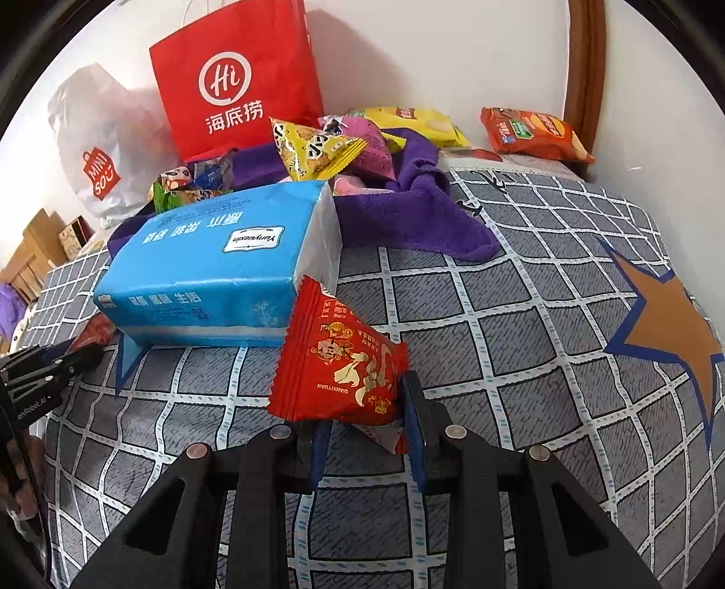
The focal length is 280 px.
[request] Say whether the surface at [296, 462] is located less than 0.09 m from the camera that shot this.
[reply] yes
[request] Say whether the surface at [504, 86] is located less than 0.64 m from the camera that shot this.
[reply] yes
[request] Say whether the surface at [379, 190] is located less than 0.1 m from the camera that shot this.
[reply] no
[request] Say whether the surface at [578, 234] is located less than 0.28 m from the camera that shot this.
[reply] yes
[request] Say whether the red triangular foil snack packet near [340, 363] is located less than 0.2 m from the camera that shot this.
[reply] yes
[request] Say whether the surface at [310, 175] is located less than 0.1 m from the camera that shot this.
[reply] no
